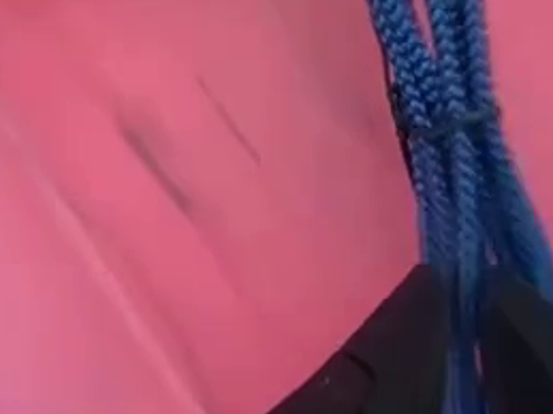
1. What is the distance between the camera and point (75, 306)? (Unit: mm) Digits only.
181
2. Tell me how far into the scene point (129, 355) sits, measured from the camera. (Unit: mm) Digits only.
178
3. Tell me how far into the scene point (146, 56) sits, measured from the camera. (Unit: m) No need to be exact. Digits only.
0.18
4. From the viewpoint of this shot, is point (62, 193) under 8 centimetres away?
no
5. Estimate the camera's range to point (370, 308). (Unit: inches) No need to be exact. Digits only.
7
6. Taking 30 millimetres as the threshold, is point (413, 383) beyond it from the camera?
yes
